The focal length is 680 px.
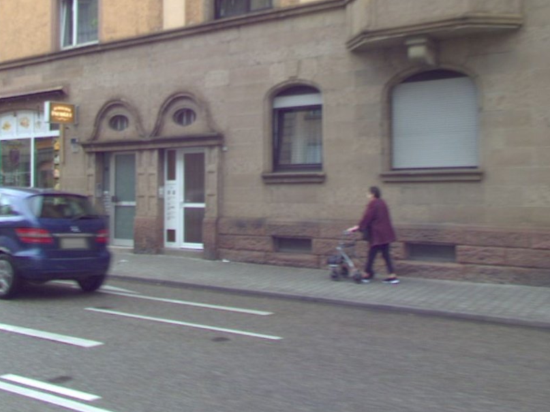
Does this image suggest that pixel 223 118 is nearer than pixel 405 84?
No

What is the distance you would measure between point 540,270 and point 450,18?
4.03 metres

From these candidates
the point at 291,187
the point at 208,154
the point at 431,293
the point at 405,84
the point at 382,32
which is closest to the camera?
the point at 431,293

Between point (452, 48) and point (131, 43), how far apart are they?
7.45m

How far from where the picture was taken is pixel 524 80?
11.1m

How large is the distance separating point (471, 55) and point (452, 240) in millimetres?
2989

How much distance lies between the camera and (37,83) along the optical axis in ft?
57.1

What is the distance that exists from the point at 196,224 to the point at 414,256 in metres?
5.99

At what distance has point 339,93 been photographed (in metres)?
12.8

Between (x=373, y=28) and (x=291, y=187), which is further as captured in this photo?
(x=291, y=187)

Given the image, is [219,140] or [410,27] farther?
[219,140]

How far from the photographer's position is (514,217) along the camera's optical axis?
37.0 ft

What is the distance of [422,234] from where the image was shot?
11968mm

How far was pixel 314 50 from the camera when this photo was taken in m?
13.0

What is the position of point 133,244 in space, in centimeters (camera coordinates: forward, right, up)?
(927, -196, -51)

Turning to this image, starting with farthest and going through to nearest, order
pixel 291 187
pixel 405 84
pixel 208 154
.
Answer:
1. pixel 208 154
2. pixel 291 187
3. pixel 405 84

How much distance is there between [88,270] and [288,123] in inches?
268

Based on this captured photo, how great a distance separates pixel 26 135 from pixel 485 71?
39.8 ft

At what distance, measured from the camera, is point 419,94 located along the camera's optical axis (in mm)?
12252

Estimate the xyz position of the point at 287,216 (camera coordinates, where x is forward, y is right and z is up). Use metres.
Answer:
(13.42, 0.23, -0.19)

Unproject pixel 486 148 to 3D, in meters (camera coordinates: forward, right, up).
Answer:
(11.47, 3.41, 0.92)

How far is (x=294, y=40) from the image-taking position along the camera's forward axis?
43.5 ft

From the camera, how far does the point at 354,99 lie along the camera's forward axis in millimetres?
12637
